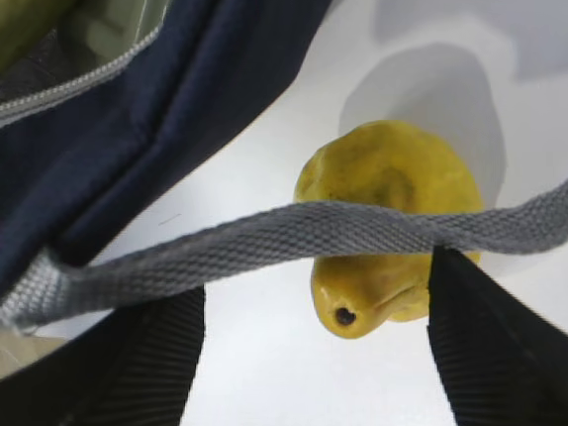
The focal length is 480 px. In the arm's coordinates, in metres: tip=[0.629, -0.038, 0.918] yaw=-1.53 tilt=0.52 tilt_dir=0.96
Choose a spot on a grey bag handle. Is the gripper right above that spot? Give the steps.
Grey bag handle: at (327, 234)
Spot straight below the gripper: (337, 265)
Offset right in the picture ~ 0.008 m (as if seen from straight overhead; perspective puts the point's pixel left of the landing spot)
Offset up in the picture ~ 0.016 m
Picture right, in the arm's axes = (cos(yaw), sin(yaw)) = (cos(-1.53), sin(-1.53)) = (0.041, -0.999)
Picture up, in the arm's axes = (-sin(yaw), cos(yaw)) = (0.999, 0.041)
Move = offset right * picture right + offset up * picture up = 0.008 * (0.041, -0.999) + 0.016 * (0.999, 0.041) = (0.016, -0.007) m
Goal = tip + move = (0.629, -0.038) + (0.016, -0.007) = (0.645, -0.045) m
Distance to move = sqrt(0.016**2 + (-0.007)**2) = 0.017 m
Lined up (within 0.02 m)? 0.017 < 0.02, so yes
